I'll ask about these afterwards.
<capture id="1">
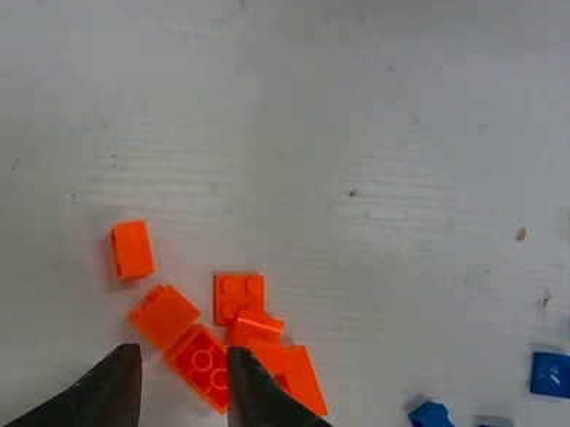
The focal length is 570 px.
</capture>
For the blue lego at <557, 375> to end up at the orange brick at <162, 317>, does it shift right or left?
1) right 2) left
2
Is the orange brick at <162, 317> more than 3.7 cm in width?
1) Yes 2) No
2
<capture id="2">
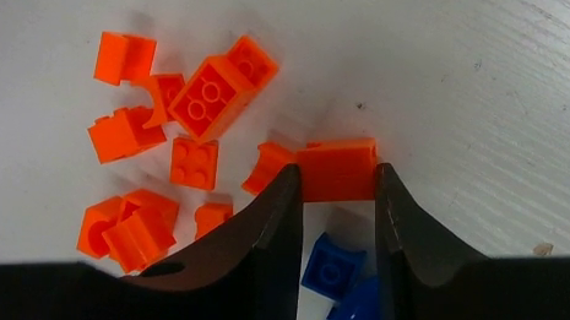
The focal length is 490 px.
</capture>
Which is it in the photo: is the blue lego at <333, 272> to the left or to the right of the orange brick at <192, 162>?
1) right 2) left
1
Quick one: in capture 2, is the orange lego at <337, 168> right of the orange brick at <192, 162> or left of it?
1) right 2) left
1
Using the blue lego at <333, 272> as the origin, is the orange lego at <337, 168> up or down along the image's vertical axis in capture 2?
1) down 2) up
2
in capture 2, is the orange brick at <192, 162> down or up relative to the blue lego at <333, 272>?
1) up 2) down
1
